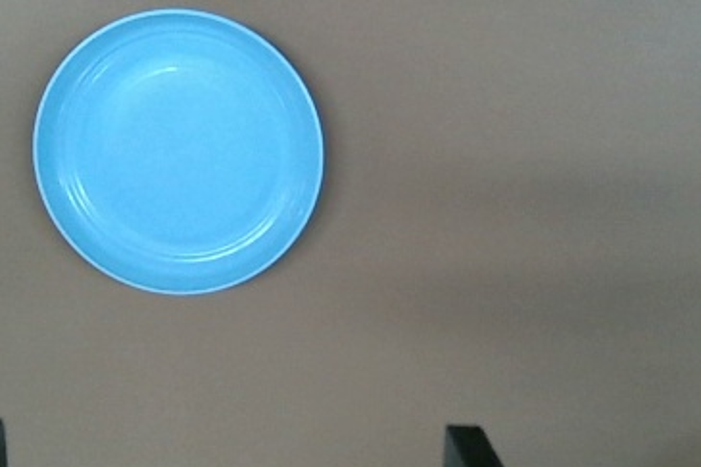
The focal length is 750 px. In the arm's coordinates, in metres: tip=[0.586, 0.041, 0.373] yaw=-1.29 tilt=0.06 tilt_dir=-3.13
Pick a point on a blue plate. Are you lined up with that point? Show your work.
Blue plate: pixel (175, 131)
Where the gripper would land: (269, 166)
Gap right in the picture ≈ -0.066 m
Gap up in the picture ≈ 0.025 m
Picture right, in the arm's axes = (cos(yaw), sin(yaw)) = (cos(-1.29), sin(-1.29)) = (0.277, -0.961)
Picture up, in the arm's axes = (-sin(yaw), cos(yaw)) = (0.961, 0.277)
Move = gap right · picture right + gap up · picture up = -0.066 · (0.277, -0.961) + 0.025 · (0.961, 0.277) = (0.006, 0.070) m
New position = tip + move = (0.586, 0.041) + (0.006, 0.070) = (0.592, 0.111) m
Length of the move = √(0.006² + 0.070²) = 0.070 m
Lined up (within 0.02 m)? 0.070 ≥ 0.02, so no
